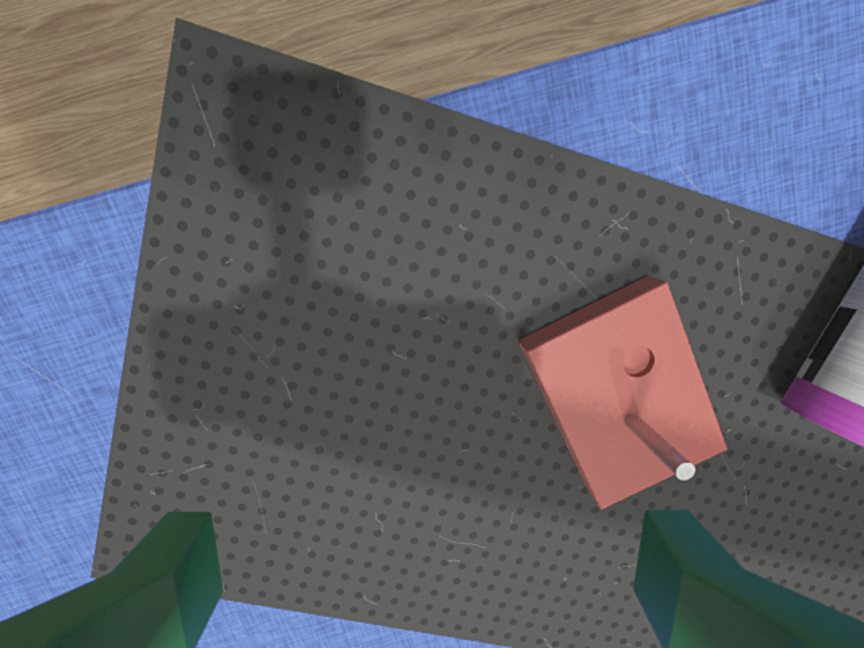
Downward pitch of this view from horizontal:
74°
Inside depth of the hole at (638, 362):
0.4cm
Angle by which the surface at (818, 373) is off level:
85°
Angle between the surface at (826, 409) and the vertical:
20°
